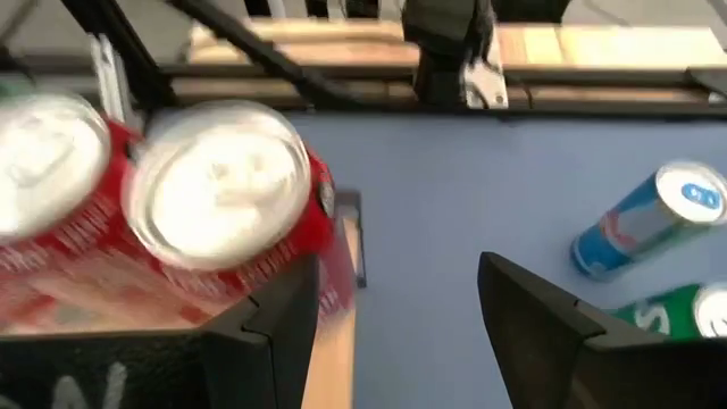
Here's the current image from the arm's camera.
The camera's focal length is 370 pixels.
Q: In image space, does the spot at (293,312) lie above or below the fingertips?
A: below
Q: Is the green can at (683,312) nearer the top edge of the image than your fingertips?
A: no
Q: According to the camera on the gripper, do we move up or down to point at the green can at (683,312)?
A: down
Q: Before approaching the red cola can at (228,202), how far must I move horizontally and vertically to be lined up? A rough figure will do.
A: 5 cm left, then 2 cm up
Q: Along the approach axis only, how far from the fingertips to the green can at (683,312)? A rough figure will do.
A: 10 cm
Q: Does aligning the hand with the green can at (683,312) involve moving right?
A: yes
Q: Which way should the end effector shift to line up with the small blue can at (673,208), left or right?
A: right
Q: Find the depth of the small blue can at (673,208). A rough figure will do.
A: 25 cm
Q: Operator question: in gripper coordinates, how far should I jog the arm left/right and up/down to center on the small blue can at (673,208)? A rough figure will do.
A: 20 cm right, then 3 cm down
